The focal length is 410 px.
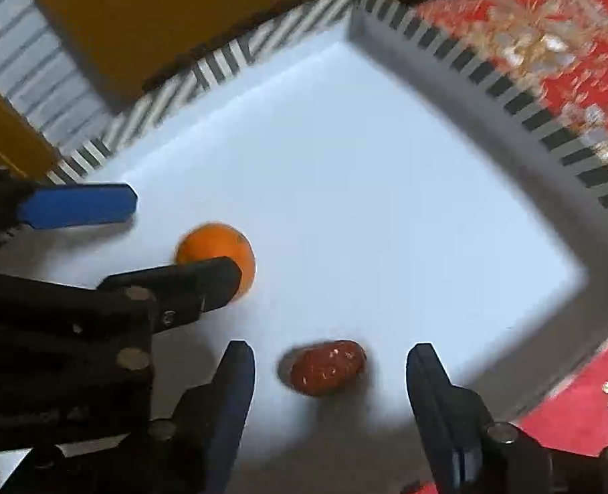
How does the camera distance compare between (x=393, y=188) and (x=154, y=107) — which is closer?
(x=393, y=188)

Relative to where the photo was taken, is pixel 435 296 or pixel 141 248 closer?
pixel 435 296

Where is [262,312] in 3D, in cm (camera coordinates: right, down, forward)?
(-1.8, 2.7, 17.1)

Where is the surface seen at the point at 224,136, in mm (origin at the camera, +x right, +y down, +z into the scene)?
(-46, -63, 226)

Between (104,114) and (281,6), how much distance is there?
33.5cm

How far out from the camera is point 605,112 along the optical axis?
0.547ft

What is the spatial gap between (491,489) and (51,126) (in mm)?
719

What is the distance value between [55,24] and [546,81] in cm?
57.1

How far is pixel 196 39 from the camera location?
516 mm

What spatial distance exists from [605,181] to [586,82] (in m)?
0.101

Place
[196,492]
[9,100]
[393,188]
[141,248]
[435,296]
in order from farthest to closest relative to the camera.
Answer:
[9,100] → [141,248] → [393,188] → [435,296] → [196,492]

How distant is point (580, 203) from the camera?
5.45 inches

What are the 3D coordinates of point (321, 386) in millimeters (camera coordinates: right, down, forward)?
(6, 49, 139)

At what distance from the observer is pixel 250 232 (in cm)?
19.1

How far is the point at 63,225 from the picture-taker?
158 millimetres

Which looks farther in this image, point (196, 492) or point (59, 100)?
point (59, 100)

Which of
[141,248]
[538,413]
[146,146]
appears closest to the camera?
[538,413]

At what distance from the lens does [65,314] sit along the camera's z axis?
0.084m

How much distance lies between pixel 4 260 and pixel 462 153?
286mm

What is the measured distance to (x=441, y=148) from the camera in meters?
0.182

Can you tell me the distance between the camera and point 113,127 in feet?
0.684

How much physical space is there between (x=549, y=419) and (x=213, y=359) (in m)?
0.137

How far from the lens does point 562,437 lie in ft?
0.382
